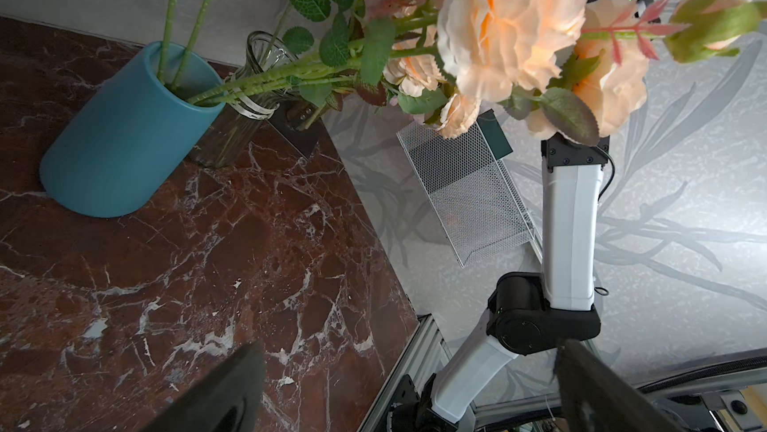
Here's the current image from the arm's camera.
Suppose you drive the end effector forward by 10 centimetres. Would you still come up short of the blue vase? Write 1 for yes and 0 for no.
1
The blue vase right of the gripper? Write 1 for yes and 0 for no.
0
